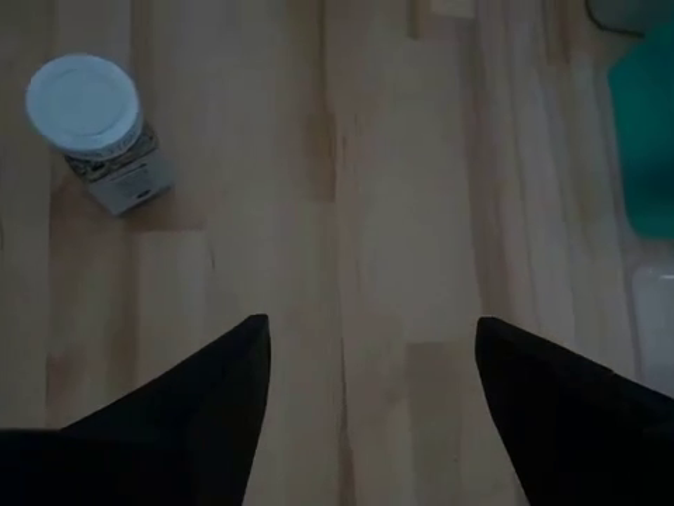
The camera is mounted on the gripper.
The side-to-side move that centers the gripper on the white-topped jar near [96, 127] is 0.114 meters left.
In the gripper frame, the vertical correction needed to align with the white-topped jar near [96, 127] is 0.038 meters up.
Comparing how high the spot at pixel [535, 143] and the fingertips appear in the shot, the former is higher.
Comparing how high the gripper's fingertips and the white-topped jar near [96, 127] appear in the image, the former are lower.
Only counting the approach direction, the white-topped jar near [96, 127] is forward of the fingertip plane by 0.106 meters.
